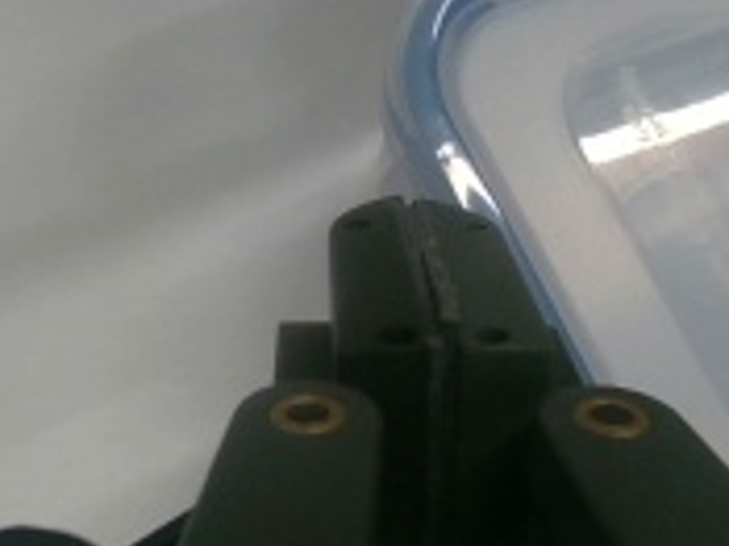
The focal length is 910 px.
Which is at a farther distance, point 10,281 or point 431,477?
point 10,281

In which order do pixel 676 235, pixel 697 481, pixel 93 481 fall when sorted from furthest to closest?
pixel 676 235 > pixel 93 481 > pixel 697 481

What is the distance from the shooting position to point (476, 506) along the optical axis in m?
0.086

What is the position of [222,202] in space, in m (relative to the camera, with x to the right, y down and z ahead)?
(-0.023, -0.011, 0.148)

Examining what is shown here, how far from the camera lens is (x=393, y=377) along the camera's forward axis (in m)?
0.086

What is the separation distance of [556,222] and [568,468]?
0.081 meters

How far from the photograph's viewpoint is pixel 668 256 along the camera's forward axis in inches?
5.99

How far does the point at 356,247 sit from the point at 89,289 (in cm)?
5.2

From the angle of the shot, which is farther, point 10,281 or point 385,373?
point 10,281

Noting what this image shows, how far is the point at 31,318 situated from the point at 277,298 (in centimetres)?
3.8

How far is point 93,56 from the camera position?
15.2cm

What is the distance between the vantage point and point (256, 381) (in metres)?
0.141

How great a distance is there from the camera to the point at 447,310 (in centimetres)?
9.3

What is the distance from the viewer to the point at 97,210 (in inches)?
5.65

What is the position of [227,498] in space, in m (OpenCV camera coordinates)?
(-0.010, 0.017, 0.068)

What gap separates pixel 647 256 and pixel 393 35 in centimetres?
5.9

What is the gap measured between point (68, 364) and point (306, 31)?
70 millimetres

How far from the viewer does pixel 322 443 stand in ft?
0.247

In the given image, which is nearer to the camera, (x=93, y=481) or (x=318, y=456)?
(x=318, y=456)

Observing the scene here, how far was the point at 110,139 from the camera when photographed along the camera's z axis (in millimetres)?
147

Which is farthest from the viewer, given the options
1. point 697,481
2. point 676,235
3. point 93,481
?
point 676,235

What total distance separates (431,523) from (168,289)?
0.070 meters

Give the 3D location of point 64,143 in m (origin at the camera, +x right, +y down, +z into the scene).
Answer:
(-0.049, -0.021, 0.146)
